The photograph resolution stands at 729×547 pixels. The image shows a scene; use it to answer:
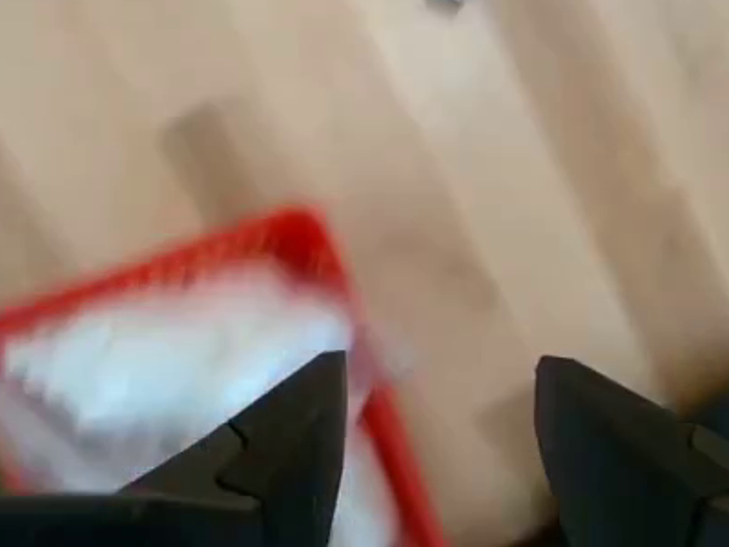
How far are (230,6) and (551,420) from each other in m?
0.190

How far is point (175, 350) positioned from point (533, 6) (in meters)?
0.180

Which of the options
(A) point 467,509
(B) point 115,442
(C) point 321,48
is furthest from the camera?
(A) point 467,509

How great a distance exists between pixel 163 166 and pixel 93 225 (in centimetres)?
3.4

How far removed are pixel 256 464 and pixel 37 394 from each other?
0.119 metres

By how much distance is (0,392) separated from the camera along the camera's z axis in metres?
0.162

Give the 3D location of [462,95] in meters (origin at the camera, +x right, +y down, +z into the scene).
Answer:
(0.038, -0.068, 0.226)

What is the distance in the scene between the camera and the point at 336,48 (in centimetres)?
22.1

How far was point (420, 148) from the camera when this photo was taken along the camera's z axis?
0.227 metres

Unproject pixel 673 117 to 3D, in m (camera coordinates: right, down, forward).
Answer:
(0.124, -0.063, 0.232)

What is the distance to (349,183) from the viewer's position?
0.227 metres

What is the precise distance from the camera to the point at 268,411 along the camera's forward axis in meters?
0.080

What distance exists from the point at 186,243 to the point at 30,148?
65 millimetres

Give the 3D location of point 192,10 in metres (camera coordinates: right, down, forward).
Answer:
(-0.063, -0.096, 0.217)

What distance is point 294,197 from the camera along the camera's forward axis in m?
0.227

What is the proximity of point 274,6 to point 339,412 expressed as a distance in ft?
0.574

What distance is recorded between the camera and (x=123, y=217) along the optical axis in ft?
0.733

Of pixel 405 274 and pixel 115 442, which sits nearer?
pixel 115 442

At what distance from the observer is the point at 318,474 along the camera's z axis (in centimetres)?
8.2

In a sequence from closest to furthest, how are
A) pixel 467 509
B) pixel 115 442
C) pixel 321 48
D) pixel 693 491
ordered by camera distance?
pixel 693 491
pixel 115 442
pixel 321 48
pixel 467 509

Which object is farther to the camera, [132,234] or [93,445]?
[132,234]

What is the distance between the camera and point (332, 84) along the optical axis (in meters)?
0.223
